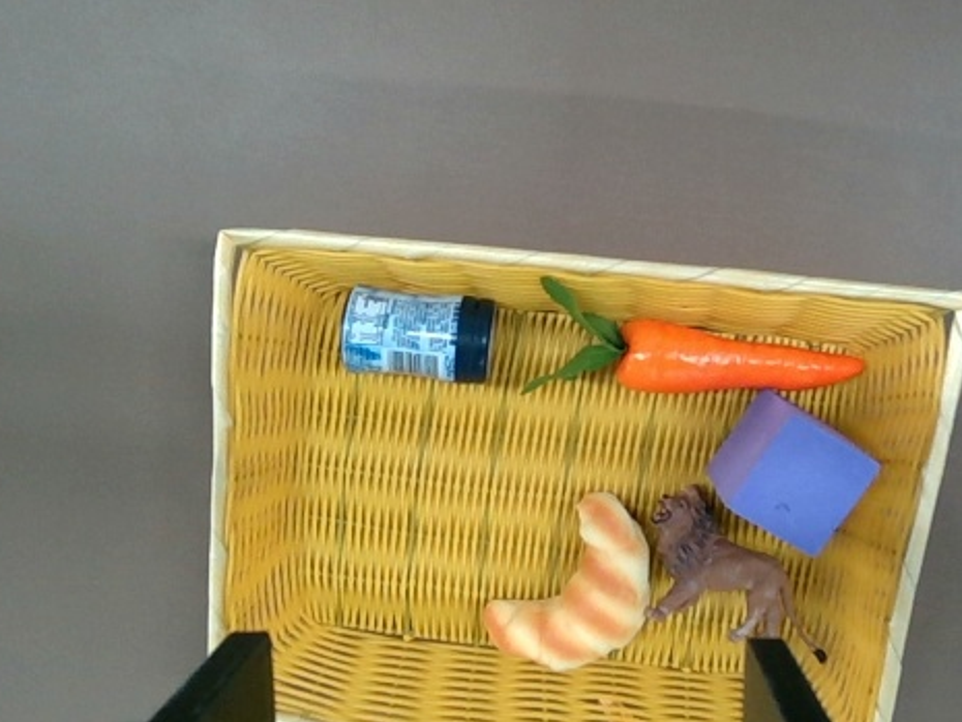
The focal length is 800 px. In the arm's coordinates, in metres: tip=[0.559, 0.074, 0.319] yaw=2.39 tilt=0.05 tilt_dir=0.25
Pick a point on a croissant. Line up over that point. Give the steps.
Croissant: pixel (576, 588)
Spot straight below the gripper: (560, 381)
Offset right in the picture: about 0.007 m
Offset up in the picture: about -0.123 m
Picture right, in the arm's axes = (cos(yaw), sin(yaw)) = (cos(2.39), sin(2.39)) = (-0.731, 0.683)
Picture up, in the arm's axes = (-sin(yaw), cos(yaw)) = (-0.683, -0.731)
Move = offset right * picture right + offset up * picture up = 0.007 * (-0.731, 0.683) + (-0.123) * (-0.683, -0.731) = (0.079, 0.095) m
Goal = tip + move = (0.559, 0.074) + (0.079, 0.095) = (0.638, 0.169) m
Distance to move = sqrt(0.079^2 + 0.095^2) = 0.124 m
Lined up already (within 0.02 m)? 0.124 >= 0.02, so no
